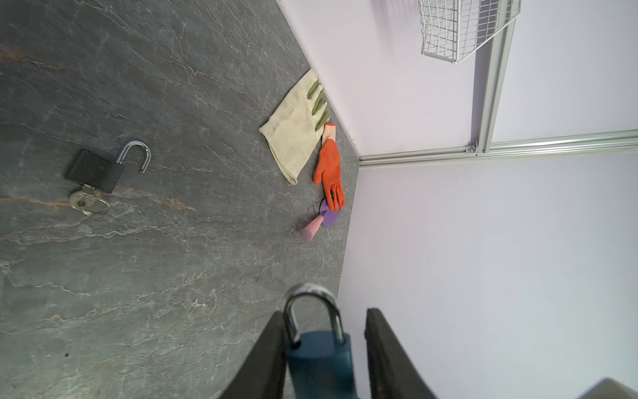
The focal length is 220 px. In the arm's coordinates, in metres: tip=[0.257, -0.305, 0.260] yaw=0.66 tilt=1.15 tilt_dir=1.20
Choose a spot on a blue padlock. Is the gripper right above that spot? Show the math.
Blue padlock: at (319, 359)
Going straight down, the gripper lands at: (321, 326)
Offset right in the picture: about -0.015 m
Offset up in the picture: about -0.003 m
Picture right, in the arm's axes = (cos(yaw), sin(yaw)) = (cos(0.66), sin(0.66)) = (0.790, 0.613)
Picture up, in the arm's axes = (-sin(yaw), cos(yaw)) = (-0.613, 0.790)
Move = offset right * picture right + offset up * picture up = -0.015 * (0.790, 0.613) + (-0.003) * (-0.613, 0.790) = (-0.010, -0.012) m
New position = tip + move = (0.257, -0.305) + (-0.010, -0.012) = (0.247, -0.317) m
Length of the move = sqrt((-0.010)^2 + (-0.012)^2) = 0.016 m
Lined up (within 0.02 m)? 0.016 < 0.02, so yes
